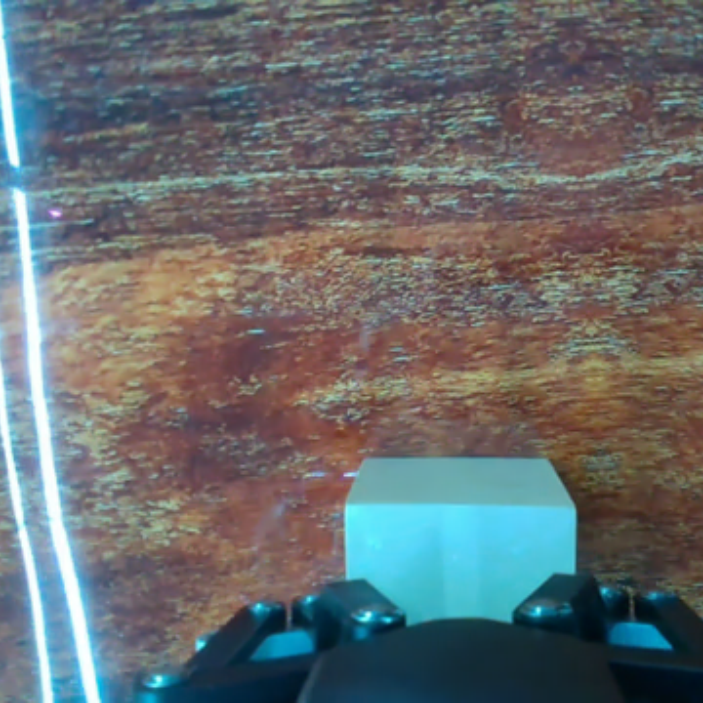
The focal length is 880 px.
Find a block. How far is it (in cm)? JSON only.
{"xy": [461, 524], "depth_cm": 18.3}
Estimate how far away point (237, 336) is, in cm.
27.4
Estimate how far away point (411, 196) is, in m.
0.273
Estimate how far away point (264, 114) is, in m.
0.269
